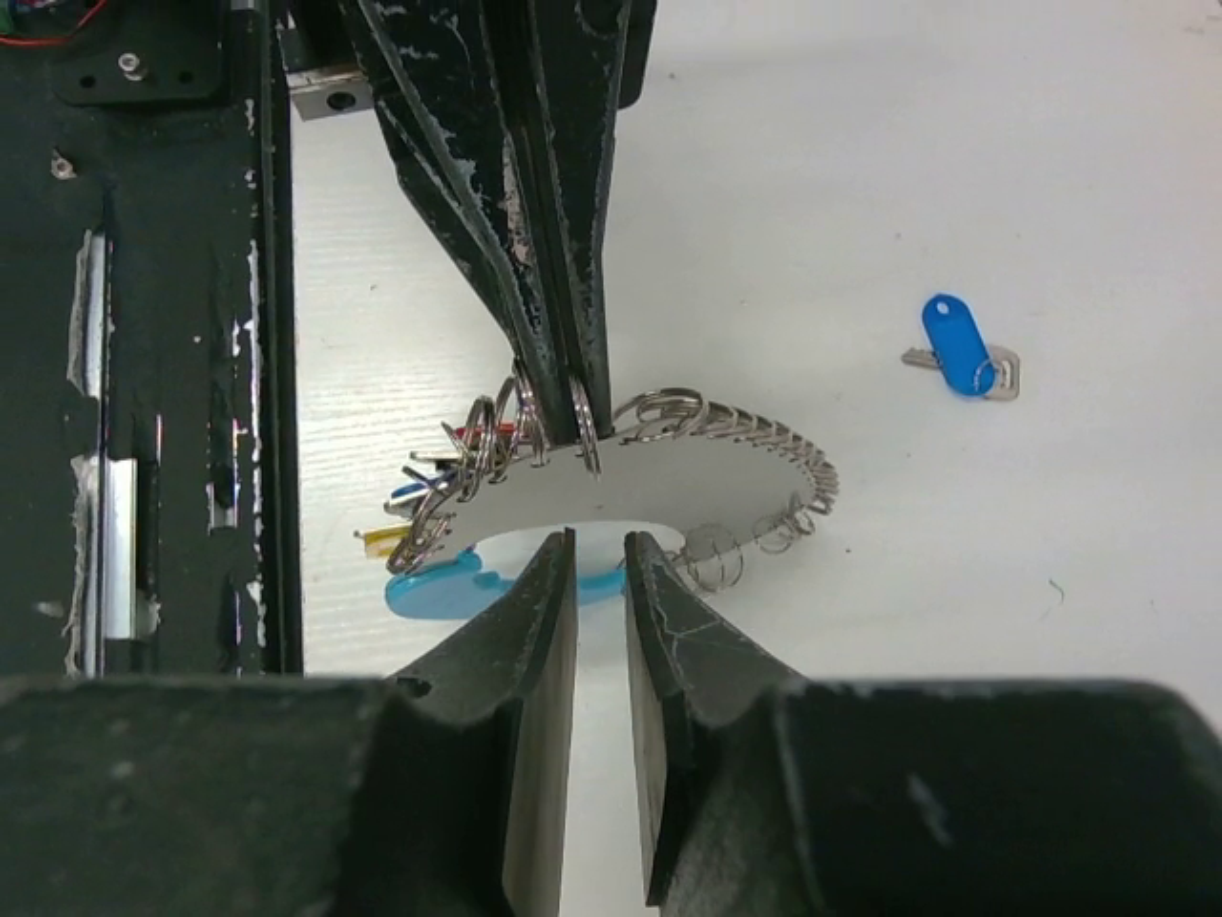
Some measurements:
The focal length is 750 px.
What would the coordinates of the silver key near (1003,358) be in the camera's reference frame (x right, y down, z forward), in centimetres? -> (17.4, -4.5, 32.8)
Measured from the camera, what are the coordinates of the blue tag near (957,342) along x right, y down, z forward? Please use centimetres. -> (15.1, -5.1, 32.3)
